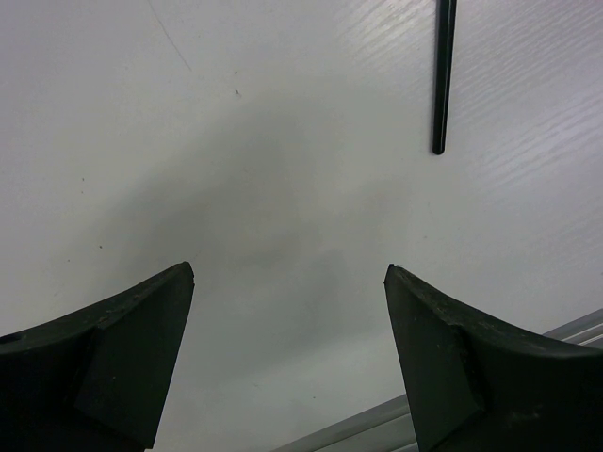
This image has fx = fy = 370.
distance from the thin stick seen at (442, 75) to the spot at (346, 318) is roughly 6 inches
Of the thin stick seen at (442, 75) and the spot at (346, 318), the one in front from the camera's view is the thin stick seen at (442, 75).
Seen from the camera, the spot at (10, 140) lies at a depth of 8 inches.
The camera sees the spot at (72, 98) at a depth of 7 inches.
The camera's distance to the spot at (237, 230) comes out to 8 inches.
The spot at (281, 415) sits 10 inches from the camera.
